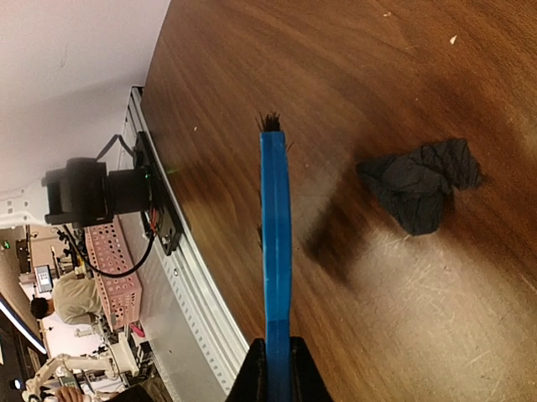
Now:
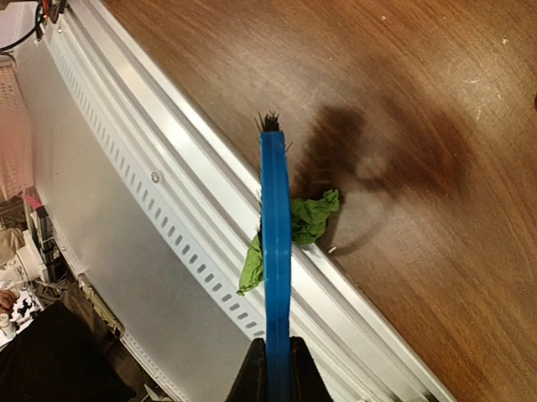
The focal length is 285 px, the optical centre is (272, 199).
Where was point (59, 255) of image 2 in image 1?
[152, 363]
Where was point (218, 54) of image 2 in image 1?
out of view
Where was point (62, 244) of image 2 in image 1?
[164, 376]
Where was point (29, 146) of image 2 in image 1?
[138, 299]
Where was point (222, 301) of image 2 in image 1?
out of view
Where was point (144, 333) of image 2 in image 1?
out of view
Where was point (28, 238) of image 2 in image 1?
[124, 338]
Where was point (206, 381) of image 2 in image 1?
out of view
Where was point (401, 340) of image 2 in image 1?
out of view
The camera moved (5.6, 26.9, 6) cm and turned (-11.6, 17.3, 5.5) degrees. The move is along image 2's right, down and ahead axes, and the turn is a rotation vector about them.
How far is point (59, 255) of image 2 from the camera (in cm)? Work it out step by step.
In image 1: (152, 363)
Lens distortion: too large to triangulate
Depth by eye ≈ 66.9 cm
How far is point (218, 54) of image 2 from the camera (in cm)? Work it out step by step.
In image 1: out of view, so can't triangulate
Depth by eye ≈ 16.7 cm
